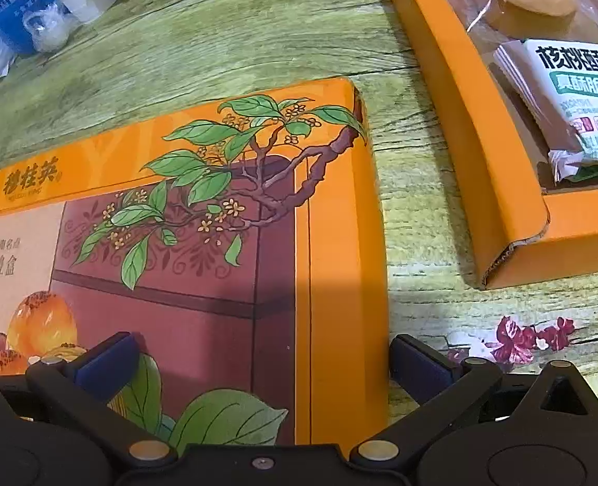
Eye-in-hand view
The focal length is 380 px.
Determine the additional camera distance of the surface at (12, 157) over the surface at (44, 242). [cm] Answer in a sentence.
Behind the surface at (44, 242), at a greater camera distance, sits the surface at (12, 157), by 12.5 cm.
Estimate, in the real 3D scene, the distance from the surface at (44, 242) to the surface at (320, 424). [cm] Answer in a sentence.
As the crow flies, the surface at (44, 242) to the surface at (320, 424) is 14.9 cm.
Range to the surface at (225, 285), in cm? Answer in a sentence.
The distance from the camera to the surface at (225, 285) is 12.8 cm.
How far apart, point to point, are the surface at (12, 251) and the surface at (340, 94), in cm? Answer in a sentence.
As the crow flies, the surface at (12, 251) to the surface at (340, 94) is 17.8 cm.
